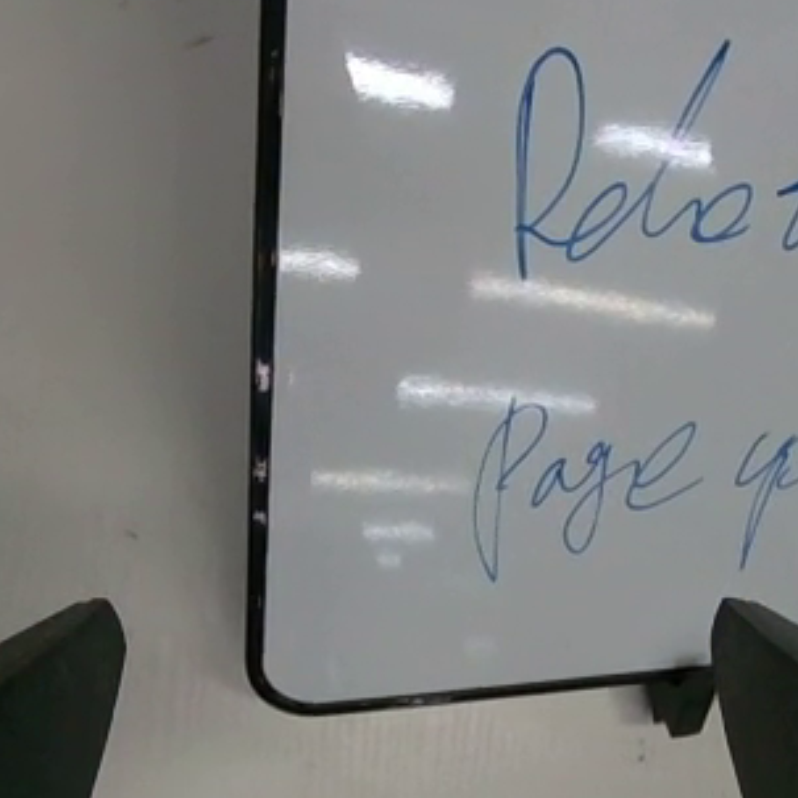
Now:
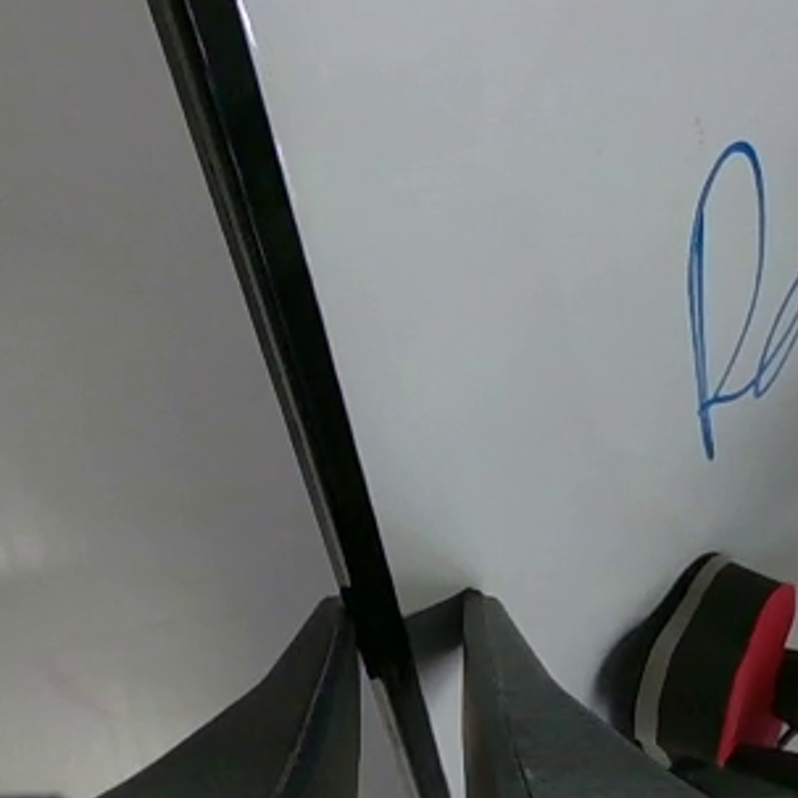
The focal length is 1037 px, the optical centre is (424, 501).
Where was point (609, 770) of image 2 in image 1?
on the gripper
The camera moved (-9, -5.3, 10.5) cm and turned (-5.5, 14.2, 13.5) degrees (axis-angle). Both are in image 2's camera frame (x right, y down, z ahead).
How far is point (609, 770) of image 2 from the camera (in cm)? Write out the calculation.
Match in image 1: it moves with the camera, so can't triangulate
Estimated depth ~ 8.6 cm
